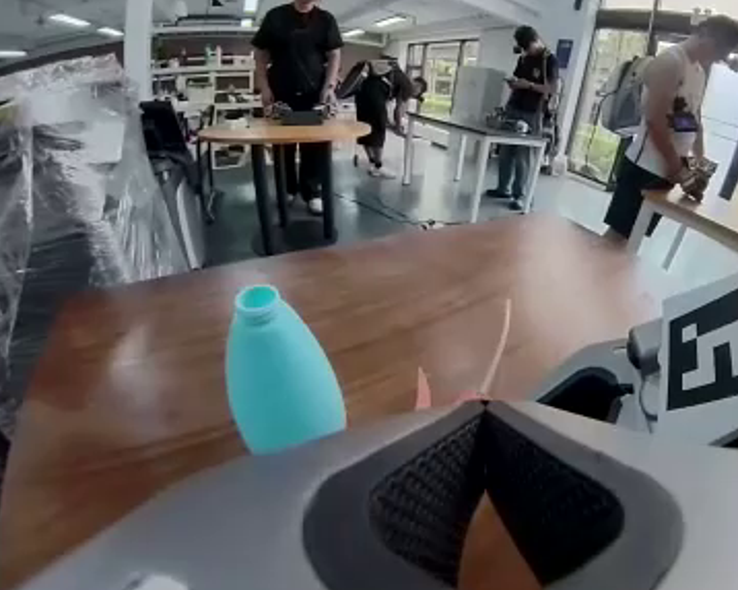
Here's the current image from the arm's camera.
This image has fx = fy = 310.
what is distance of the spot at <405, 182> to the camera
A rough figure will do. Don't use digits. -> Three hundred thirteen centimetres.
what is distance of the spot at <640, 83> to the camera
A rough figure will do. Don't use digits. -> Eighty-three centimetres.
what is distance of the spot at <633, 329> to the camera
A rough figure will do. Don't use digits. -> Thirteen centimetres.
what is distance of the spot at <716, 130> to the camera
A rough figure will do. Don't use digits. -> One hundred seventy-six centimetres.
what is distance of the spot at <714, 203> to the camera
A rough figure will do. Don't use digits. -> Ninety centimetres.
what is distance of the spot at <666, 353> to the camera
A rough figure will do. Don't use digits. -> Ten centimetres.
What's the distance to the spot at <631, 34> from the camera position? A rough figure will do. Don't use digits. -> Two hundred twenty-five centimetres.
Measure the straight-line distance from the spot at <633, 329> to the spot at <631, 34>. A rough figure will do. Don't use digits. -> Five hundred nineteen centimetres.
